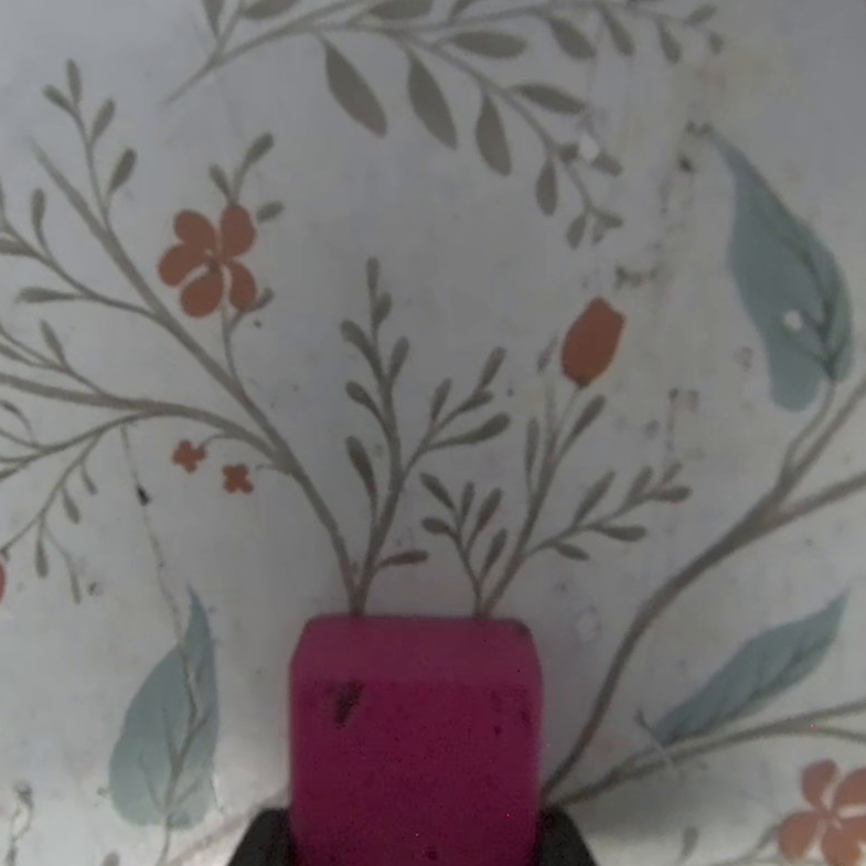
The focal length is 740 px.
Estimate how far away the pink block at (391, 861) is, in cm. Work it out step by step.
Real span ≈ 2.7 cm
Edge pixels: (295, 861), (531, 863)
Span in the image = √((531 − 295)² + (863 − 861)²) = 236 px
Distance from the camera = focal length × real span ÷ span in the image = 740 × 2.7 ÷ 236 = 8.5 cm
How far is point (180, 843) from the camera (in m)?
0.104
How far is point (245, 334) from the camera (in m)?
0.093
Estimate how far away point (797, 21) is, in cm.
8.6
